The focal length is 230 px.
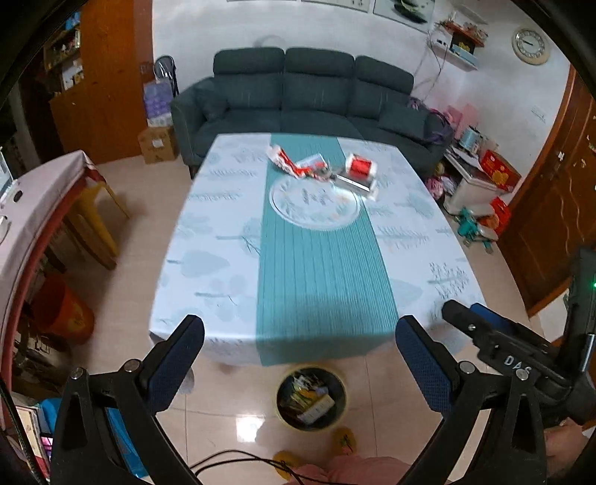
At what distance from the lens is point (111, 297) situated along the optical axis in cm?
93.7

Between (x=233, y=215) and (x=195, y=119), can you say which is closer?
(x=233, y=215)

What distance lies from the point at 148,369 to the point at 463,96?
2.948 metres

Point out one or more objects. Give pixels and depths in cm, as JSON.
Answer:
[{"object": "flat silvery packet", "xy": [355, 183], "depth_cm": 52.2}, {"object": "sofa", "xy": [298, 93], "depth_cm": 155.5}, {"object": "round bin", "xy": [311, 397], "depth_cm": 71.8}, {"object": "living-room table", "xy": [208, 261], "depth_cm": 37.9}]

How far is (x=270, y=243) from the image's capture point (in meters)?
0.415

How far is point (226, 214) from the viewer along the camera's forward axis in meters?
0.451

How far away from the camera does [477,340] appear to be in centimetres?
12.1

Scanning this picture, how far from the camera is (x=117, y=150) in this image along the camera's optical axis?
65.72 inches

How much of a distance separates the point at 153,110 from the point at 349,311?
2.218 metres

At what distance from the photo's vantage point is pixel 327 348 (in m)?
0.357

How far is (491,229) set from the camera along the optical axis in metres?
1.391

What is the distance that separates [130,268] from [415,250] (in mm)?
1364

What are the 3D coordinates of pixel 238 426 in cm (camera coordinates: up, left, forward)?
(-68.4, 23.3, 69.5)

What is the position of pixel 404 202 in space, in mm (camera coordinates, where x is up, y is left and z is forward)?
(129, -277, 537)

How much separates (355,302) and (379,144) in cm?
64.3

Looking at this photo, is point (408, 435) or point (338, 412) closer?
point (338, 412)

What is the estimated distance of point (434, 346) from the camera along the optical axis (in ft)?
0.249

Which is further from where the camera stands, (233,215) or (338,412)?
(338,412)
